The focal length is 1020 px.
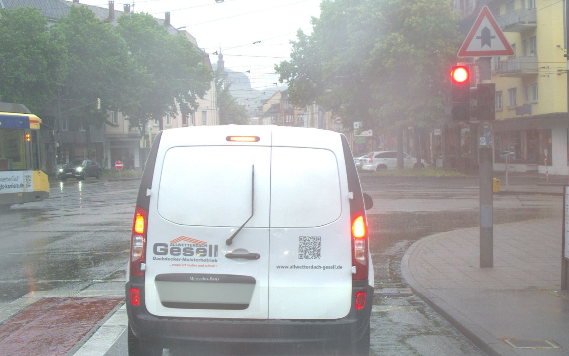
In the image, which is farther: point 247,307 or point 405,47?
point 405,47

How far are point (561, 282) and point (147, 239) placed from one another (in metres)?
8.22

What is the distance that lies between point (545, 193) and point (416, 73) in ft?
176

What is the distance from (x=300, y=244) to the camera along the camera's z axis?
6.85 m

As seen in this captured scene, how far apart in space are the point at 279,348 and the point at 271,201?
0.98 m

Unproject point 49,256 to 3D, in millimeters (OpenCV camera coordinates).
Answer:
(-1549, 543, 6761)

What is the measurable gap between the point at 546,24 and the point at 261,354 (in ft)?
21.4

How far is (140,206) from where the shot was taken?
6893mm

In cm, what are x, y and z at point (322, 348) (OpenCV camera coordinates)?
(27, 116, 679)

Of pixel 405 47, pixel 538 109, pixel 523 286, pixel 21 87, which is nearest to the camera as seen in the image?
pixel 538 109

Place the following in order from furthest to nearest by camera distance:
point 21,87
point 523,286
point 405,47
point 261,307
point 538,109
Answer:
point 21,87, point 405,47, point 523,286, point 538,109, point 261,307

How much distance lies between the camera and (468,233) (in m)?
20.5

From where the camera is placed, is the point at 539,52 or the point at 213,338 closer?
the point at 213,338

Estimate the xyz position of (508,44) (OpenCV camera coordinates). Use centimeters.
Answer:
(326, -187, 1470)

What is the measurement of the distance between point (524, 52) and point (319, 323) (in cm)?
612

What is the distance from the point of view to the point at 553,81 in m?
11.7

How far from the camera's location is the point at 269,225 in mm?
6827

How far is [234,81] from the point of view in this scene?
683 centimetres

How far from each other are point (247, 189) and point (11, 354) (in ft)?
6.63

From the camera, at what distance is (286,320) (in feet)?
22.3

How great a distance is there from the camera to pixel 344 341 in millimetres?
6776

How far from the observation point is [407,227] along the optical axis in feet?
22.9
